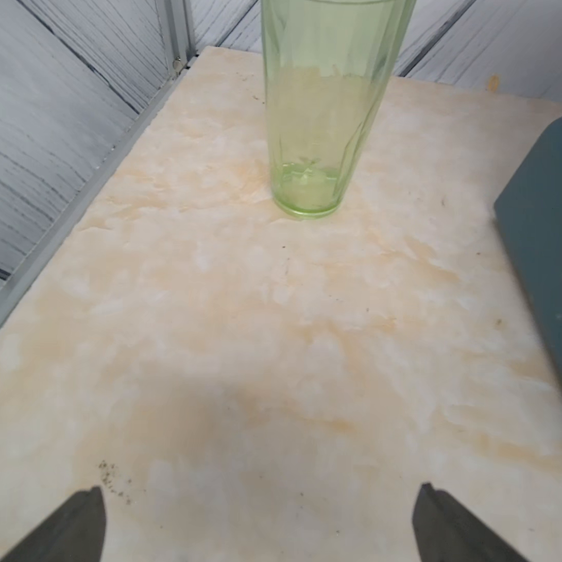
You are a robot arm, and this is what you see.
[request] Say whether the green cup is left of the gripper. (yes/no)
[reply] no
[request] Does the TCP fall short of the green cup after 0.06 m along its heading? (yes/no)
[reply] yes
[request] Tool frame: the green cup's up/down offset from the tool axis? Use a full sentence.
[reply] The up/down move of the end effector in its own frame that lines it up with the green cup is 0.124 m up.
